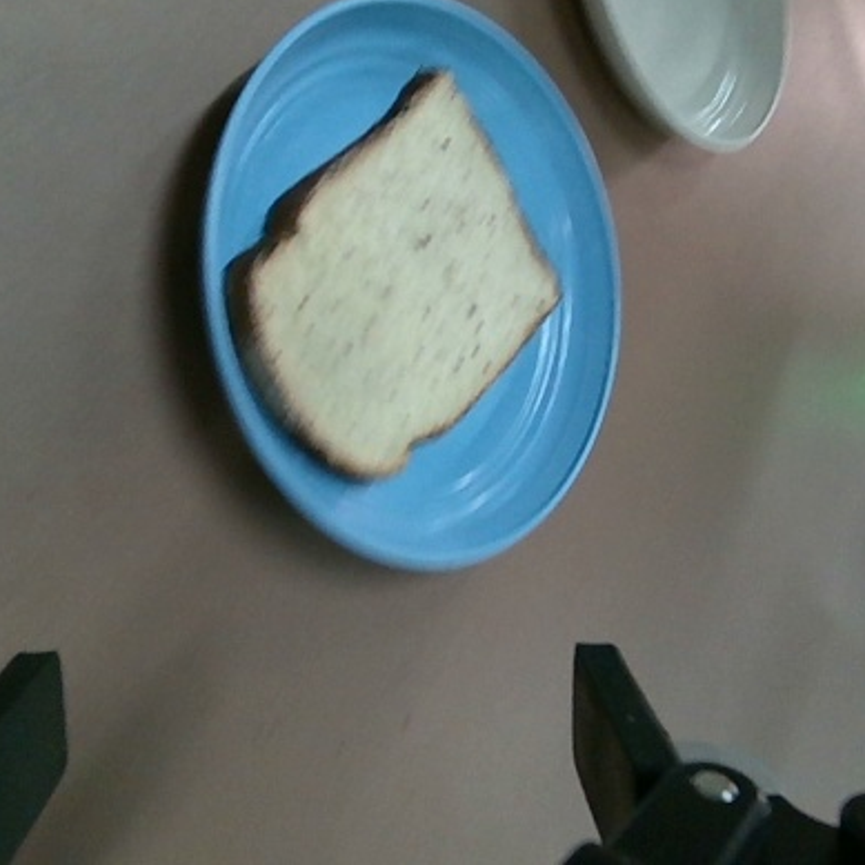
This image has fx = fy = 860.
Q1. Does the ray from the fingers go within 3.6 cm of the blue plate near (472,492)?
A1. No.

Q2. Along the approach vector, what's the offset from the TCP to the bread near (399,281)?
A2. The bread near (399,281) lies ahead of the gripper tips, along the gripper axis, by 14.3 cm.

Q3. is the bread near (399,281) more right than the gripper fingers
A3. Yes.

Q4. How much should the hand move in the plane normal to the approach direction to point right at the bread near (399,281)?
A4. In the gripper frame, pointing the fingers straight at the bread near (399,281) calls for a shift of 1.7 cm right and 7.1 cm up.

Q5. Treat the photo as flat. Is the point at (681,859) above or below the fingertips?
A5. In the photo, the point at (681,859) is below the fingertips.

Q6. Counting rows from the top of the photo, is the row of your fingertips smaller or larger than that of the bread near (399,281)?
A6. The row number is larger for the fingertips.

